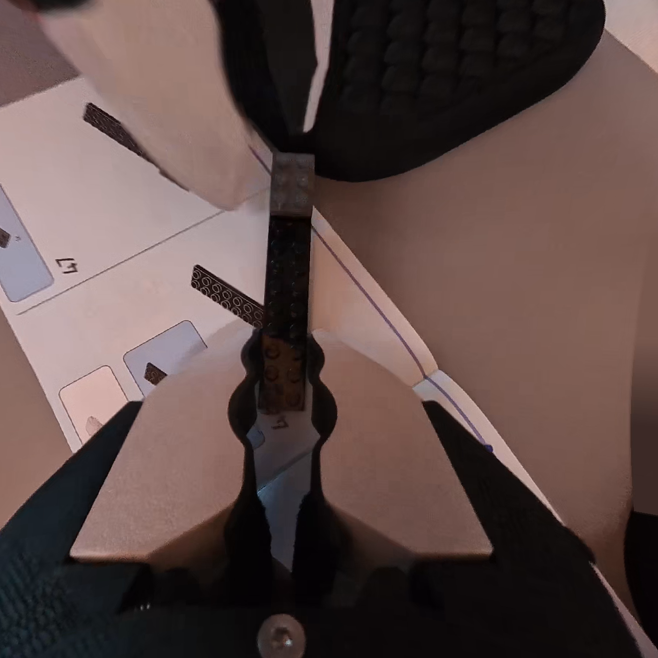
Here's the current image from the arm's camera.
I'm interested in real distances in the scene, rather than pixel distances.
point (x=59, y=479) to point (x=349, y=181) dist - 159 mm
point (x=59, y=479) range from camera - 68 mm
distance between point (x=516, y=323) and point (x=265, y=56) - 153 mm
